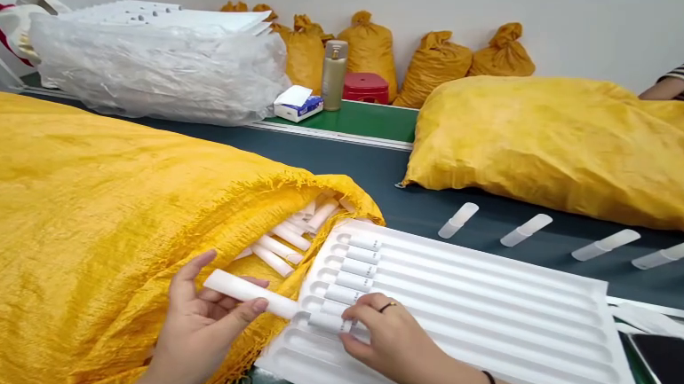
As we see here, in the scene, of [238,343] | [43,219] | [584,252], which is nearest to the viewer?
[238,343]

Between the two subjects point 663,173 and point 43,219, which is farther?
point 663,173

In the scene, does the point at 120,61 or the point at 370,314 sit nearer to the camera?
the point at 370,314

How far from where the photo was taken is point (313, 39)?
175.1cm

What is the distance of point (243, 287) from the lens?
0.24 m

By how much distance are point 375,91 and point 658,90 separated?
1137 millimetres

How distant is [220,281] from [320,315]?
158mm

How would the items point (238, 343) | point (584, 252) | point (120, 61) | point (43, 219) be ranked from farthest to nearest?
point (120, 61)
point (584, 252)
point (43, 219)
point (238, 343)

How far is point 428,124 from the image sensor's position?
636mm

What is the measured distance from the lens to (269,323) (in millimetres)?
320

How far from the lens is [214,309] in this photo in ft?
0.81

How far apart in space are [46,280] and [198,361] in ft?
0.91

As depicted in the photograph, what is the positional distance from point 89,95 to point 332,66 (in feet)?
2.00

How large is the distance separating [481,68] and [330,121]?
1.84m

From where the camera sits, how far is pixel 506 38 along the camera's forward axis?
1926mm

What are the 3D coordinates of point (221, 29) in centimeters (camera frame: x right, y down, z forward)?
(-25.0, -44.2, 60.0)

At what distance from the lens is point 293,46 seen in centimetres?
172.3

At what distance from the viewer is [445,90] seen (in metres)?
0.71

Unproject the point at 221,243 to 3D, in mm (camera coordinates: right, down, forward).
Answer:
(-168, 96, 371)

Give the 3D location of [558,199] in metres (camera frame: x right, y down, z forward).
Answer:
(0.411, 0.021, 0.564)

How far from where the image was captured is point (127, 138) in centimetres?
51.4

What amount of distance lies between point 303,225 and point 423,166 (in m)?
0.30

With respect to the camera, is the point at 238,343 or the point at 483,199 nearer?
the point at 238,343
